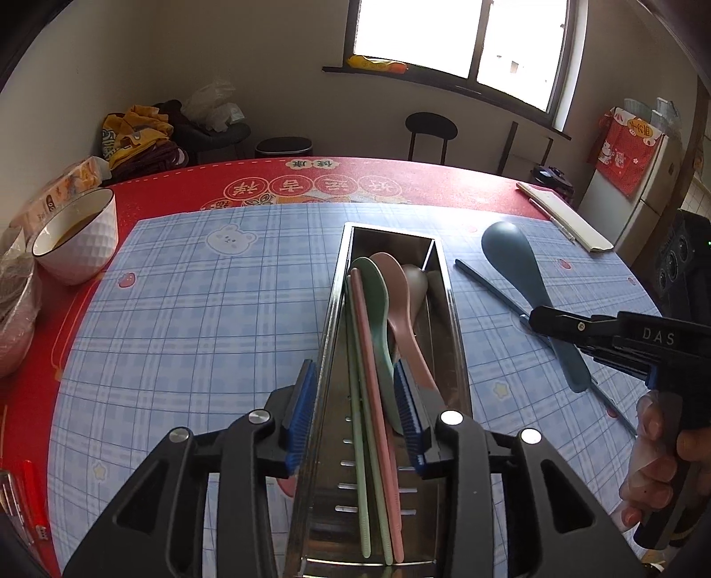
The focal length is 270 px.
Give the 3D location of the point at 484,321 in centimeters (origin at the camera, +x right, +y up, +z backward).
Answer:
(12.9, -2.5, -24.8)

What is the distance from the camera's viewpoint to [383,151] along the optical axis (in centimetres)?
116.6

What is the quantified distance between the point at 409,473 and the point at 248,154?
124.1 centimetres

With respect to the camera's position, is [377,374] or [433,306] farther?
[433,306]

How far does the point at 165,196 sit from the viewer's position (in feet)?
1.195

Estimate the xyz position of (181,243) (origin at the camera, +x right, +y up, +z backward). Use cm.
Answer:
(-21.0, 6.4, -28.3)

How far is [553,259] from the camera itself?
0.349 metres

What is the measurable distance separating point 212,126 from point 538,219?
3.384 feet

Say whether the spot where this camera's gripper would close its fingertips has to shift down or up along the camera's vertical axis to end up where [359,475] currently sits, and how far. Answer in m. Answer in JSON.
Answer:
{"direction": "down", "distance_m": 0.078}

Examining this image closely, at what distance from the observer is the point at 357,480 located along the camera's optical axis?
144mm

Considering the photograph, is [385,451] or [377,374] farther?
[377,374]

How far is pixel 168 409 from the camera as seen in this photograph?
0.156m

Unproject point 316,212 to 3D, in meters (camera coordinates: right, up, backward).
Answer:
(-0.049, 0.110, -0.349)

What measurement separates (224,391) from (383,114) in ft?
4.110

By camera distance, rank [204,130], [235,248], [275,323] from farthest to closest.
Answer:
1. [204,130]
2. [235,248]
3. [275,323]

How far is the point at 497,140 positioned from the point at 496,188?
1.021m

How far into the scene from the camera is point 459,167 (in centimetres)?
128.1

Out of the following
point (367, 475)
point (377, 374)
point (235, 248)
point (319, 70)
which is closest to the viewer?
point (367, 475)

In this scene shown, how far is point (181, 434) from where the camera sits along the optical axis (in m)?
0.065

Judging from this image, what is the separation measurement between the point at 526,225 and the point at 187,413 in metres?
0.547

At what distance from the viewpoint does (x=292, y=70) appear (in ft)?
2.692

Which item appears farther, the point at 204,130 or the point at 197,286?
the point at 204,130

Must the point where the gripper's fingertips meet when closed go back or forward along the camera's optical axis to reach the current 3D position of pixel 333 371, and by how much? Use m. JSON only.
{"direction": "forward", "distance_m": 0.068}

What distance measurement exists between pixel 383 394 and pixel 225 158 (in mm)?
1145

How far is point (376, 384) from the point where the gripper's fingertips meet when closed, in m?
0.053

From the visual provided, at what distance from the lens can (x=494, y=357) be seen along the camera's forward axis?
0.719ft

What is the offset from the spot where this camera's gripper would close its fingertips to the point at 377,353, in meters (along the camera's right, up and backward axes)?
(0.017, -0.005, -0.057)
